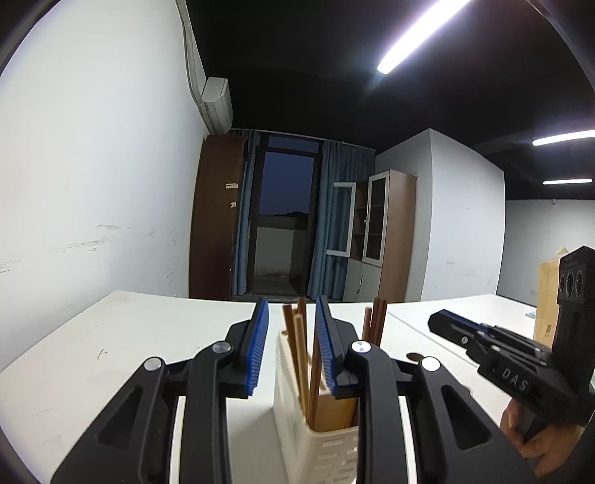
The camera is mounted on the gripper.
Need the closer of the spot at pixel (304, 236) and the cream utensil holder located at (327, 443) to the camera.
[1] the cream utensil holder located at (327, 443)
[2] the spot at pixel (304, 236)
1
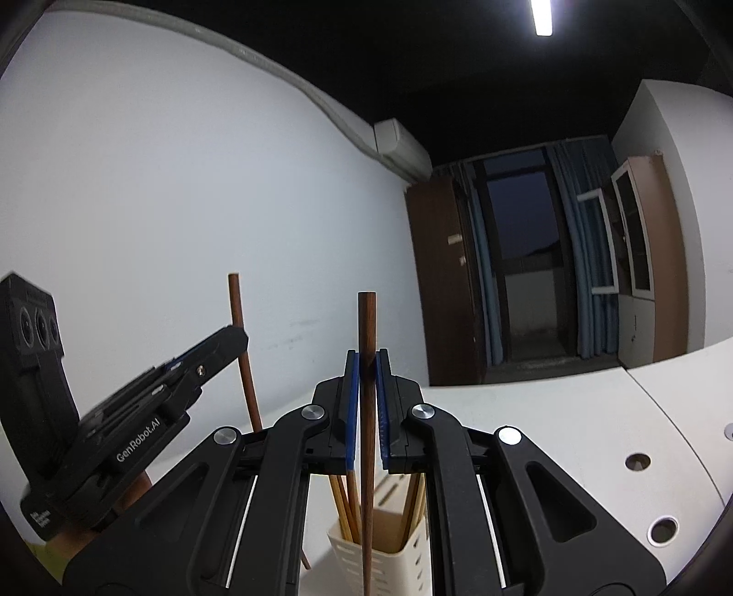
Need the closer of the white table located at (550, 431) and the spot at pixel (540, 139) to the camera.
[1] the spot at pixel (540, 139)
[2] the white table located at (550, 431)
2
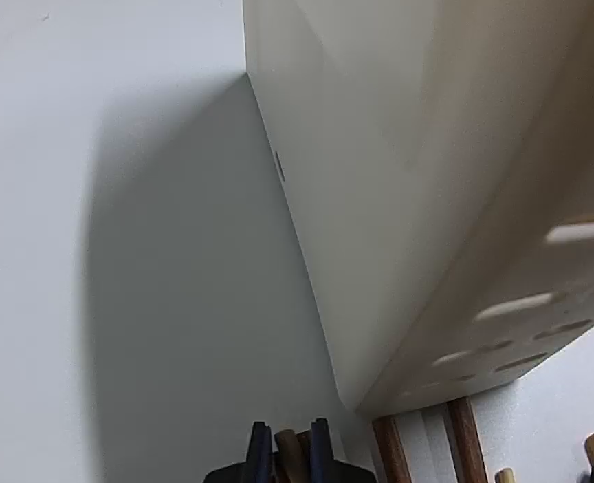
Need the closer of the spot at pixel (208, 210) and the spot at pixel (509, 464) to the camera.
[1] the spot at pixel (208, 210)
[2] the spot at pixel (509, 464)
2
